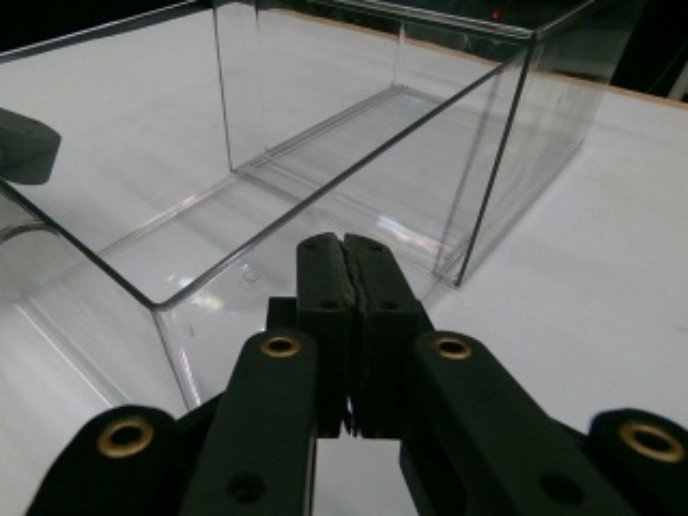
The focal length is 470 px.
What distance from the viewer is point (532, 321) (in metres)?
0.22

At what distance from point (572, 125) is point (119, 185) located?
0.27m

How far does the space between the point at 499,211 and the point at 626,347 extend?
80 millimetres

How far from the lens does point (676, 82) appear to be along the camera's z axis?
5.241 ft

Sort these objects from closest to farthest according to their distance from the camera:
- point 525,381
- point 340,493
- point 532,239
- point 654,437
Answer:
point 654,437 → point 340,493 → point 525,381 → point 532,239

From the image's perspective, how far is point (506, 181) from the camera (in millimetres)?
217

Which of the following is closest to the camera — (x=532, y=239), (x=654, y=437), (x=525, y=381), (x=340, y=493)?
(x=654, y=437)

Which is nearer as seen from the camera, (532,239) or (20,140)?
(20,140)

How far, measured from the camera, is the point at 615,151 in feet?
1.14

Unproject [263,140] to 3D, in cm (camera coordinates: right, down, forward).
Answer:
(-5.3, -7.7, 30.2)

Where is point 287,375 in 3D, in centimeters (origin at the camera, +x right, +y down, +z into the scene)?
(-0.8, 1.7, 6.6)

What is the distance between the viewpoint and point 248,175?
0.29 m

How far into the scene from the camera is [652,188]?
31.2 cm

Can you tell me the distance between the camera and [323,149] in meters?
0.32

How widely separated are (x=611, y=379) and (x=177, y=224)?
22.0cm

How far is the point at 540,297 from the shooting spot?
0.763 feet

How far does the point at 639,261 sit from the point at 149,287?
250 mm

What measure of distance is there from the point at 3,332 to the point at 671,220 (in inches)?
14.00

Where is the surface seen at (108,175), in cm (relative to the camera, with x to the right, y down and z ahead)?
(-15.0, -5.3, 28.4)

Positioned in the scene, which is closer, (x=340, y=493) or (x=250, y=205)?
(x=340, y=493)

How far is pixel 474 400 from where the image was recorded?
6.2 cm

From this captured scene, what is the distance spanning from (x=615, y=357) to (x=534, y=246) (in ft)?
0.24

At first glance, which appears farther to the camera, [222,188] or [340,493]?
[222,188]
